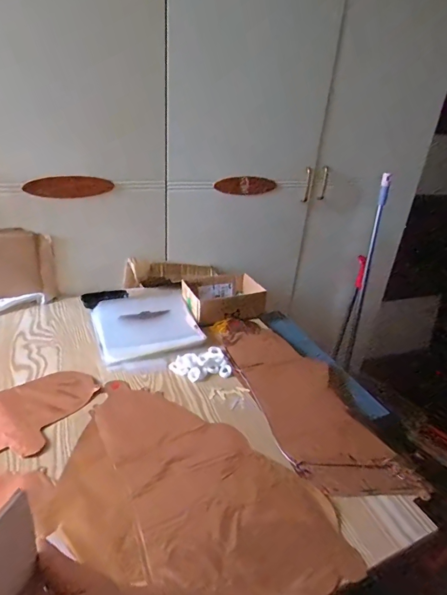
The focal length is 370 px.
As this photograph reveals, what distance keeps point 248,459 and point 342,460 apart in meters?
0.15

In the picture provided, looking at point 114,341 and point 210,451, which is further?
point 114,341

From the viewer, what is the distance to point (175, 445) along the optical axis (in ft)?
1.91

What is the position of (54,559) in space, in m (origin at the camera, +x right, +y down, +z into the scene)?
(-0.150, 0.233, 0.327)

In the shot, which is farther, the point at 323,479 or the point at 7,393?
the point at 7,393

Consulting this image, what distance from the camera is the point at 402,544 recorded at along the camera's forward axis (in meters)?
0.48

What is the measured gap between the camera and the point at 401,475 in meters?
0.57

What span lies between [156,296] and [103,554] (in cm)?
63.3

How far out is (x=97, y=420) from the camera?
620mm

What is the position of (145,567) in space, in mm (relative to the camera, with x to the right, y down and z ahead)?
(-90, 316, 430)

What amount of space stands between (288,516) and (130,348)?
454mm

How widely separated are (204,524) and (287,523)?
0.365 ft

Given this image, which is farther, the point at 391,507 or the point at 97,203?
the point at 97,203

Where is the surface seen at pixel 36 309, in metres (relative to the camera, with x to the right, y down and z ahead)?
(-0.464, 0.031, 0.916)

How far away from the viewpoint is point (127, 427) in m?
0.61

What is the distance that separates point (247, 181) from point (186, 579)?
3.229ft

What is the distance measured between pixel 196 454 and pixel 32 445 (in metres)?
0.25

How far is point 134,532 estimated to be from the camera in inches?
18.17

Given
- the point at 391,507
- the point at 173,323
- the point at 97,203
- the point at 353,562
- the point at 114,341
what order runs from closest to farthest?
the point at 353,562, the point at 391,507, the point at 114,341, the point at 173,323, the point at 97,203

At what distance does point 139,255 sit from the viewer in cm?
107.7

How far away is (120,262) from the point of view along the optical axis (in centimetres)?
106.2

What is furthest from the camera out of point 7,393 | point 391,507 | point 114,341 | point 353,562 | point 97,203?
point 97,203

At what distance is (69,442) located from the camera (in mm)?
578
